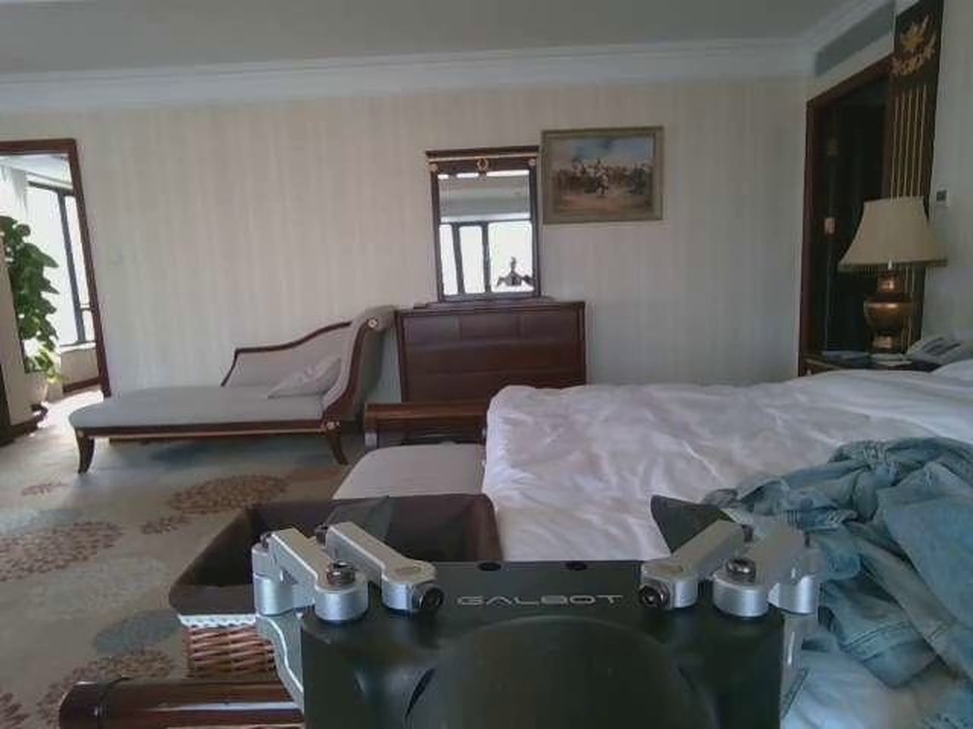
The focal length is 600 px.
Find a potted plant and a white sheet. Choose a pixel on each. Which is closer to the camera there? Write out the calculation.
Potted plant: at (28, 261), depth ≈ 493.0 cm
White sheet: at (579, 459), depth ≈ 134.7 cm
Comparison: 134.7 < 493.0
Closer: white sheet
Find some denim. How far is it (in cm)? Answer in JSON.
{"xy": [887, 509], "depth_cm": 70.4}
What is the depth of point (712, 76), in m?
3.970
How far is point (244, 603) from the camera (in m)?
0.752
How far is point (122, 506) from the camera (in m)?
2.943
